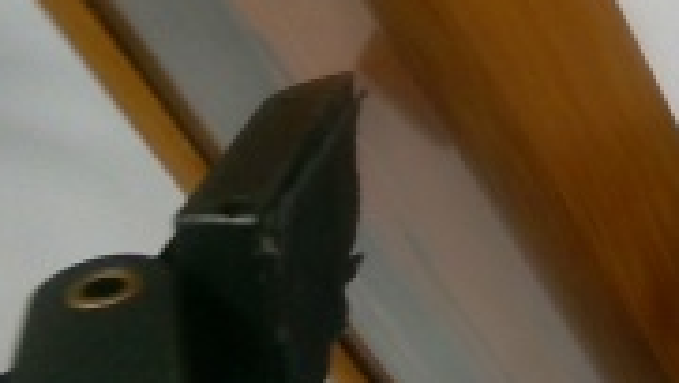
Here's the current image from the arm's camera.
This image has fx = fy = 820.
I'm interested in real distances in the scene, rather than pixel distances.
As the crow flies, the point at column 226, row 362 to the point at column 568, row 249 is 33 millimetres.
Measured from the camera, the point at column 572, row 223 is 78 millimetres away.
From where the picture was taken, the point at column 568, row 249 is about 80 millimetres away.
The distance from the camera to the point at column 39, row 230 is 258 millimetres.
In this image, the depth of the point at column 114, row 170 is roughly 268 millimetres.
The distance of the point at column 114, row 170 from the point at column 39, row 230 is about 27 millimetres.
